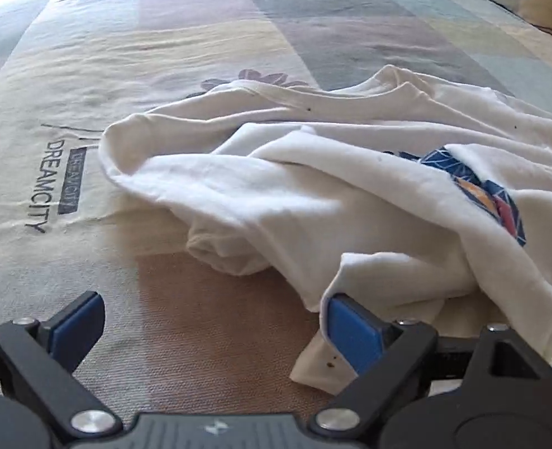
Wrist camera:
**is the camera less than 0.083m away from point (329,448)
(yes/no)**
yes

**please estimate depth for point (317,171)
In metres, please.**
0.194m

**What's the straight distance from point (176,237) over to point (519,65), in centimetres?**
51.8cm

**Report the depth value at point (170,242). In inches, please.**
9.3in

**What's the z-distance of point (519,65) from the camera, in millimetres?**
478mm

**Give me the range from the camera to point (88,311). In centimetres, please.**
11.9cm

